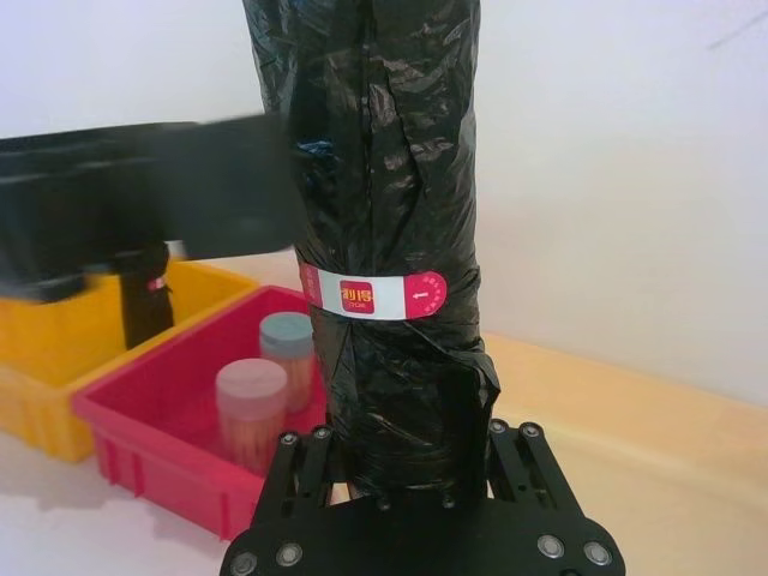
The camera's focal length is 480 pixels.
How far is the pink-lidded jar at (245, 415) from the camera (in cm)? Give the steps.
True size ~ 4.5 cm
Endpoints: (220, 415), (285, 415)
Apparent size = 285 - 220 = 65 px
Depth = focal length * true size / apparent size = 480 * 4.5 / 65 = 33.2 cm
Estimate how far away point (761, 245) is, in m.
0.410
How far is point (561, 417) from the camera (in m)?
0.460
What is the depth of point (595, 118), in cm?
42.0
